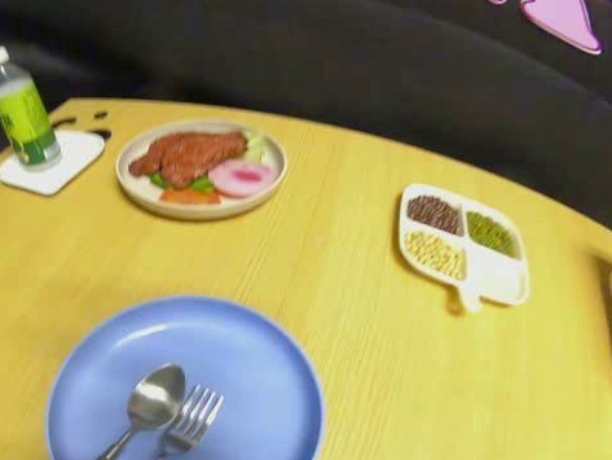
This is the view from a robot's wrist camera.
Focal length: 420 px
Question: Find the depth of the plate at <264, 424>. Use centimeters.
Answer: 27.7 centimeters

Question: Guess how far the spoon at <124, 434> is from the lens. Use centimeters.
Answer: 24.8 centimeters

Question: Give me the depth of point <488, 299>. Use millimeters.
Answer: 424 millimeters

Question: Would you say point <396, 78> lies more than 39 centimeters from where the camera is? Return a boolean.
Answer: true

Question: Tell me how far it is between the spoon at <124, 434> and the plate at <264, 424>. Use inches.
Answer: 4.1 inches

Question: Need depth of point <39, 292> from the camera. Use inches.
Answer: 13.9 inches

